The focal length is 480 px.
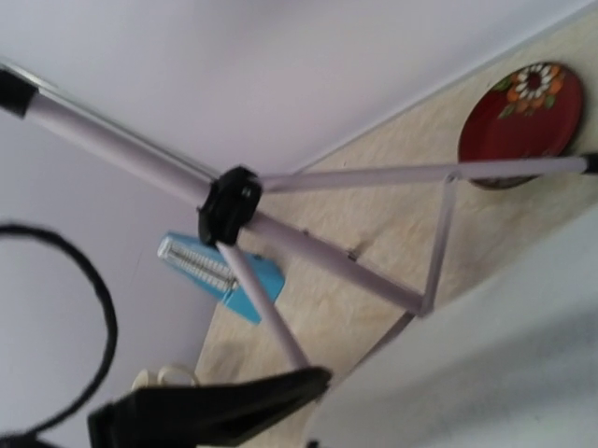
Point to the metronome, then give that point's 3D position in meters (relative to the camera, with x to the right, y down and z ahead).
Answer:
(223, 275), at (-0.114, 0.083, 0.766)

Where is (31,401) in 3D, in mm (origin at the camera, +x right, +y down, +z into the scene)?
(-481, 324, 775)

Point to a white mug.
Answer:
(160, 376)

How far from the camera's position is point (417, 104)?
709 millimetres

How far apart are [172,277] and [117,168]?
0.875 ft

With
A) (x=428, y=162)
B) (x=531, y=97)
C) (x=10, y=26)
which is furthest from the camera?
(x=10, y=26)

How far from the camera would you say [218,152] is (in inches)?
40.04

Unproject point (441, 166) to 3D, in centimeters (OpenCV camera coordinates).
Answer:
(11.1, -4.4, 35.1)

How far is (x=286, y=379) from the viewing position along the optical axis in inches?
7.01

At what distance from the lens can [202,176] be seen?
1.081 metres

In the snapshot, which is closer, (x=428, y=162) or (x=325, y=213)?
(x=428, y=162)

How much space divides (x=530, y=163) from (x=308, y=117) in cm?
51.9

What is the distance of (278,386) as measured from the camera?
177 millimetres

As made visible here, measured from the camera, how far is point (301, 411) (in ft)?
1.905

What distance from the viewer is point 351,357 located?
0.553m

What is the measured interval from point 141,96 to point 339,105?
40.1 cm

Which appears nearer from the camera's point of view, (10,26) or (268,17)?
(268,17)

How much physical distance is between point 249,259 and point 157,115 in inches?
15.01

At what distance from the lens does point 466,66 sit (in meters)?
0.628
